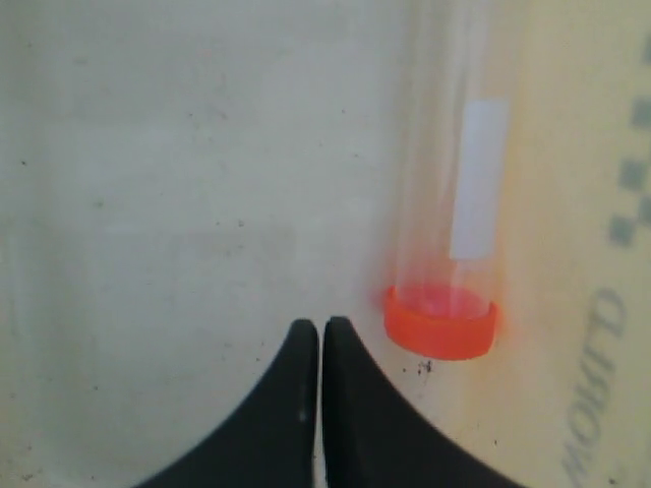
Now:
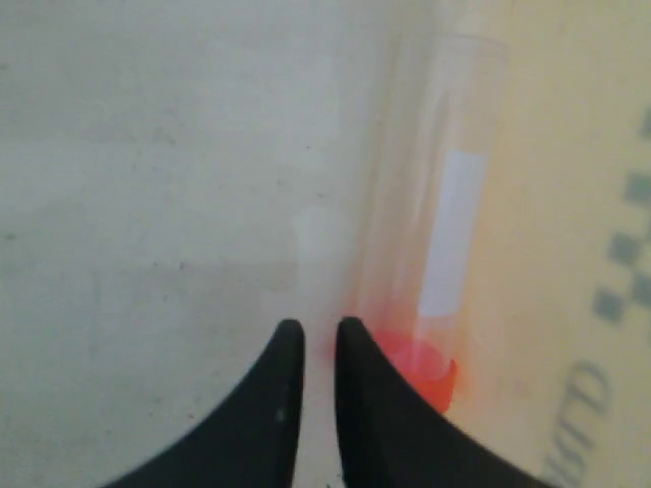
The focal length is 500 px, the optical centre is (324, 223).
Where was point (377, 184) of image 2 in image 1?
[410, 143]
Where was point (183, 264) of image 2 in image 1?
[241, 223]
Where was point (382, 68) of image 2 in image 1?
[407, 33]
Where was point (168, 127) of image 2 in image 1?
[220, 104]
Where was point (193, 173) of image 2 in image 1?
[244, 143]
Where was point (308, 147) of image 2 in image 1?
[343, 113]
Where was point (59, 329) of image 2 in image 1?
[146, 281]
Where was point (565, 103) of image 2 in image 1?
[576, 44]
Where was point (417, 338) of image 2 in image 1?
[454, 286]
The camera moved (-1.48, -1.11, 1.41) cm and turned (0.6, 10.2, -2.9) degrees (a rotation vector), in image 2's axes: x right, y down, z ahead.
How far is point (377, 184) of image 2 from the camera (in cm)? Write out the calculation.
Match in image 1: (410, 143)
Lens distortion: small
Corrected for the turn = (410, 143) rotated by (-0.6, -10.2, 2.9) degrees = (324, 152)
Parallax in x = 324 - 377 = -53 px
Pixels from centre = 324 - 324 = 0 px
Depth = (focal length × move right - pixels from centre × move ahead) / parallax = (500 × (-1.48) - 0 × 1.41) / (-53) = (-740 - 0) / (-53) = -740 / (-53) = 14.0 cm
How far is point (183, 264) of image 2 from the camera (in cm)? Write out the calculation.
Match in image 1: (241, 223)
Lens distortion: small
Corrected for the turn = (241, 223) rotated by (-0.6, -10.2, 2.9) degrees = (146, 222)
Parallax in y = 222 - 264 = -42 px
Pixels from centre = 222 - 223 = -1 px
Depth = (focal length × move down - pixels from centre × move ahead) / parallax = (500 × (-1.11) - (-1) × 1.41) / (-42) = (-555 - (-1.41)) / (-42) = -553.59 / (-42) = 13.2 cm
